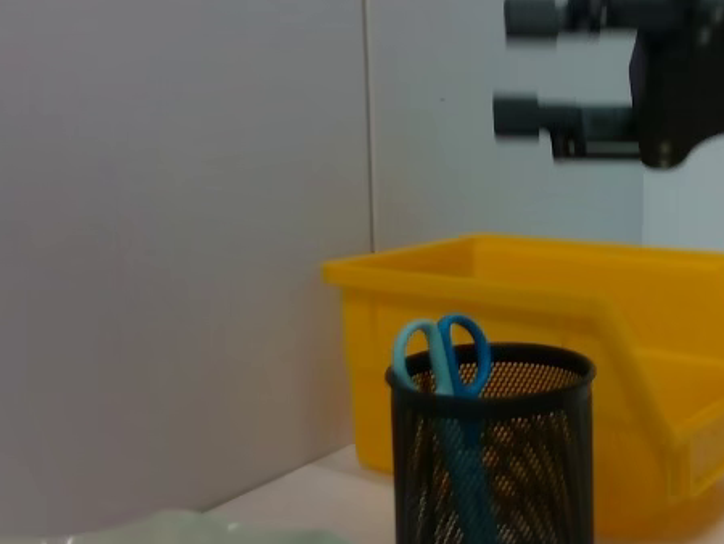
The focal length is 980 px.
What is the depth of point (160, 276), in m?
0.482
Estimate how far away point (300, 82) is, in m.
0.550
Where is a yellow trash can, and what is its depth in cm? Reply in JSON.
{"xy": [673, 327], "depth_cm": 56.3}
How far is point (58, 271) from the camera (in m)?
0.437
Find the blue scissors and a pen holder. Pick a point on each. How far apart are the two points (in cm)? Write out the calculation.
Blue scissors: at (462, 449), depth ≈ 35.3 cm
Pen holder: at (494, 465), depth ≈ 35.5 cm
Offset across the image ≈ 1.3 cm
Depth offset = 35.5 - 35.3 = 0.2 cm
Straight-line distance = √(offset across the image² + depth offset²) = √(1.3² + 0.2²) = 1.3 cm
